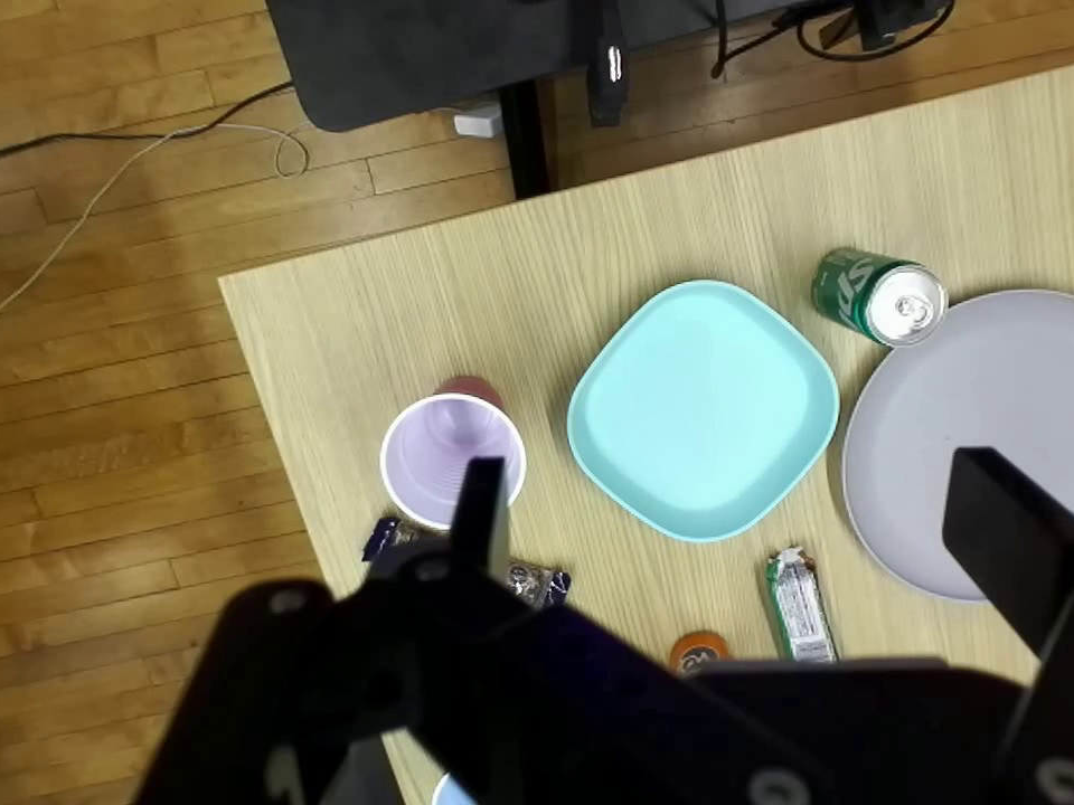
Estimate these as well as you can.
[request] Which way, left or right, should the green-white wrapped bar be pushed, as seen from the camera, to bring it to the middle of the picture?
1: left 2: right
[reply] 1
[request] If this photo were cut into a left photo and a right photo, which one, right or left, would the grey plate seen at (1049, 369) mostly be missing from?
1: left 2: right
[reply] 1
